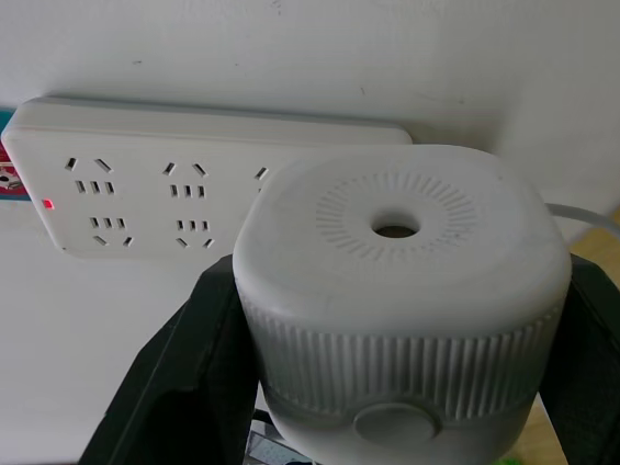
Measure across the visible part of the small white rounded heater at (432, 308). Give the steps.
Real size ~ 4.9 cm
Edge pixels: (245, 308), (560, 308)
Size in pixels = 560 - 245 = 315 px
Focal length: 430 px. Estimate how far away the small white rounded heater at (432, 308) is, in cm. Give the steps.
Depth = focal length * real size / size in pixels = 430 * 4.9 / 315 = 6.7 cm
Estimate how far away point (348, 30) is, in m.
0.189
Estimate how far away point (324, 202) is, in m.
0.084
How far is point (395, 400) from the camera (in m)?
0.066
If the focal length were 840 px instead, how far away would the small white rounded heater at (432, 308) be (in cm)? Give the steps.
Depth = focal length * real size / size in pixels = 840 * 4.9 / 315 = 13.1 cm
